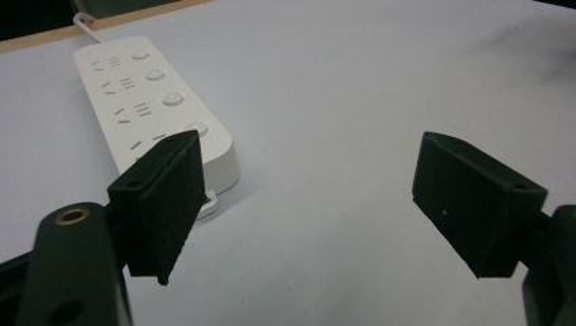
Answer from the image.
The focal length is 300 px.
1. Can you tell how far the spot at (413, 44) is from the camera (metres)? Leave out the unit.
0.361
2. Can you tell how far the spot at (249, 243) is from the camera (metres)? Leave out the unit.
0.172
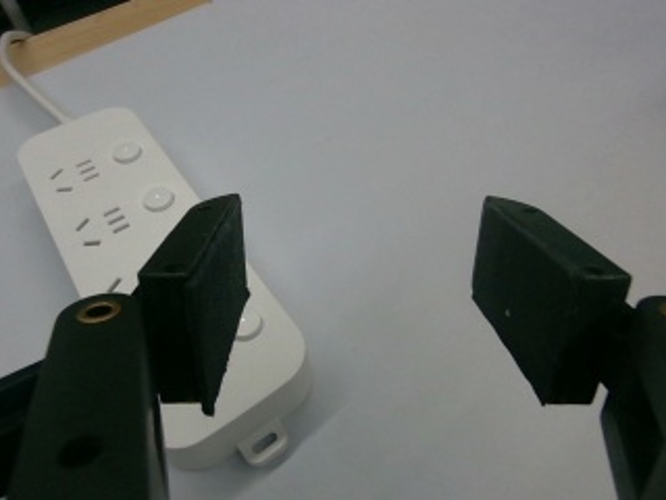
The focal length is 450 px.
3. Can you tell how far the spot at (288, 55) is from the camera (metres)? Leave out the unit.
0.358
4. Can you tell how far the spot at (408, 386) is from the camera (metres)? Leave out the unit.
0.201
